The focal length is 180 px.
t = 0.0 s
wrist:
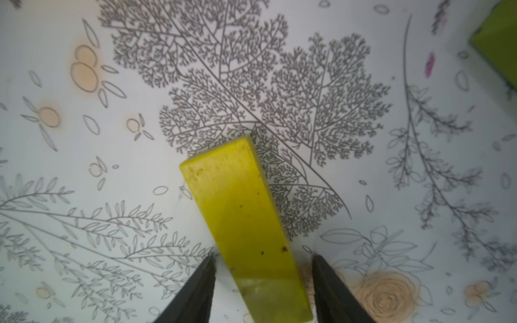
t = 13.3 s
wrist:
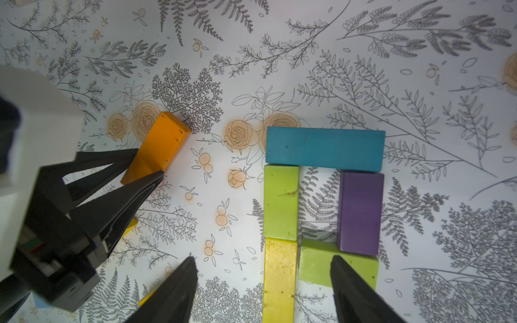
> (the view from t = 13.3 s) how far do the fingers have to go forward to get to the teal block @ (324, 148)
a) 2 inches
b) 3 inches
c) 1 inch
b
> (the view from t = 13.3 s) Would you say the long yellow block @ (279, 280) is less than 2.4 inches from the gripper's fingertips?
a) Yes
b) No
b
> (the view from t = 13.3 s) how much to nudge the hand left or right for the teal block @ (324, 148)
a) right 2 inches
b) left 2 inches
a
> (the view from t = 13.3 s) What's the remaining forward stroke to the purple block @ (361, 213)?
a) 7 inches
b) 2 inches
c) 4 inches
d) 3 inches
b
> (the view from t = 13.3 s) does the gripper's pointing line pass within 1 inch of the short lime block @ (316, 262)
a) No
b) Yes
a
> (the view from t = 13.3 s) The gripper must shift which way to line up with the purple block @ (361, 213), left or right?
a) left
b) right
b
